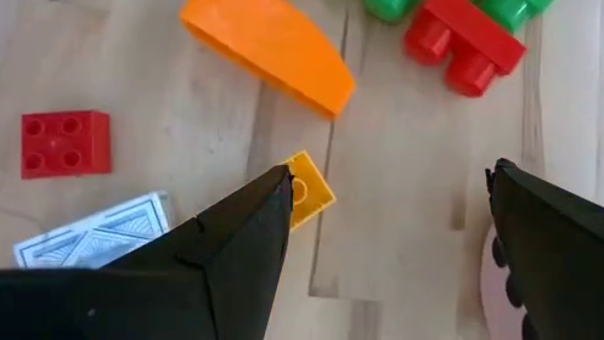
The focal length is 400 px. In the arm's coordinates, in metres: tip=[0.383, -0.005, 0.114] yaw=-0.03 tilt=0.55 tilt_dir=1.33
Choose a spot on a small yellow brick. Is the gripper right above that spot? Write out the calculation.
Small yellow brick: pixel (304, 188)
Going straight down, the gripper lands at: (350, 186)
Offset right in the image ≈ -0.026 m
Offset up in the image ≈ -0.002 m
Image right, in the arm's axes = (cos(yaw), sin(yaw)) = (cos(-0.03), sin(-0.03)) = (1.000, -0.030)
Image up, in the arm's axes = (-sin(yaw), cos(yaw)) = (0.030, 1.000)
Move = offset right × image right + offset up × image up = -0.026 × (1.000, -0.030) + (-0.002) × (0.030, 1.000) = (-0.026, -0.001) m
Goal = tip + move = (0.383, -0.005) + (-0.026, -0.001) = (0.357, -0.006) m
Length of the move = √((-0.026)² + (-0.001)²) = 0.026 m
Lined up (within 0.02 m)? 0.026 ≥ 0.02, so no
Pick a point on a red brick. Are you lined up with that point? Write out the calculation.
Red brick: pixel (466, 37)
Going straight down, the gripper lands at: (350, 186)
Offset right in the image ≈ 0.060 m
Offset up in the image ≈ 0.082 m
Image right, in the arm's axes = (cos(yaw), sin(yaw)) = (cos(-0.03), sin(-0.03)) = (1.000, -0.030)
Image up, in the arm's axes = (-sin(yaw), cos(yaw)) = (0.030, 1.000)
Move = offset right × image right + offset up × image up = 0.060 × (1.000, -0.030) + 0.082 × (0.030, 1.000) = (0.062, 0.080) m
Goal = tip + move = (0.383, -0.005) + (0.062, 0.080) = (0.445, 0.075) m
Length of the move = √(0.062² + 0.080²) = 0.101 m
Lined up (within 0.02 m)? 0.101 ≥ 0.02, so no
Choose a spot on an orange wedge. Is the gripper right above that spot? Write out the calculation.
Orange wedge: pixel (271, 37)
Going straight down, the gripper lands at: (350, 186)
Offset right in the image ≈ -0.045 m
Offset up in the image ≈ 0.075 m
Image right, in the arm's axes = (cos(yaw), sin(yaw)) = (cos(-0.03), sin(-0.03)) = (1.000, -0.030)
Image up, in the arm's axes = (-sin(yaw), cos(yaw)) = (0.030, 1.000)
Move = offset right × image right + offset up × image up = -0.045 × (1.000, -0.030) + 0.075 × (0.030, 1.000) = (-0.043, 0.076) m
Goal = tip + move = (0.383, -0.005) + (-0.043, 0.076) = (0.340, 0.071) m
Length of the move = √((-0.043)² + 0.076²) = 0.087 m
Lined up (within 0.02 m)? 0.087 ≥ 0.02, so no
